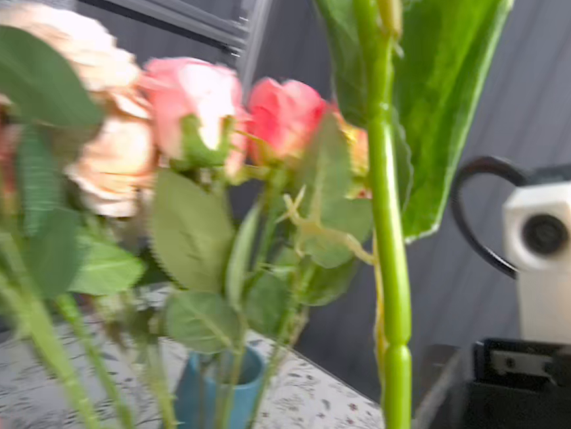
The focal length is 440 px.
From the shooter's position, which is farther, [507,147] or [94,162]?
[507,147]

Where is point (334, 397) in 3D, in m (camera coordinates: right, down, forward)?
(0.086, 0.299, 0.744)

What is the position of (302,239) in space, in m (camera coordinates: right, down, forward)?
(0.012, 0.015, 0.272)

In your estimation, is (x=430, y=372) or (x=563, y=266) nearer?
(x=563, y=266)

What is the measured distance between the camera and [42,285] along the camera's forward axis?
0.670 ft

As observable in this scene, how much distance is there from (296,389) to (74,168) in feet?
1.901

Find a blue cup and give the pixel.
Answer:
(208, 412)

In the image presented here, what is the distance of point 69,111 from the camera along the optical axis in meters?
0.194

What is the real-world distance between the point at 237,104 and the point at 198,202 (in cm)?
6.4

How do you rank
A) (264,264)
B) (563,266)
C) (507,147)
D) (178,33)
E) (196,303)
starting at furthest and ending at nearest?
(178,33) → (507,147) → (264,264) → (196,303) → (563,266)

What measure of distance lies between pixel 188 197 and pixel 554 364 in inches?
8.06

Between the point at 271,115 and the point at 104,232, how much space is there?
114mm

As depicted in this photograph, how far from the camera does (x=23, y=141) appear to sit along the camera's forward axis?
0.209 metres

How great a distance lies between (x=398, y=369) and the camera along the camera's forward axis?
7.2 centimetres

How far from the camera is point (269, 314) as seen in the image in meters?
0.282

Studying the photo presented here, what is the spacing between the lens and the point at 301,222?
0.900 feet

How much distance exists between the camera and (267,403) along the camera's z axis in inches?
27.35

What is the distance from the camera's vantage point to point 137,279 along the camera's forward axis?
27.5cm
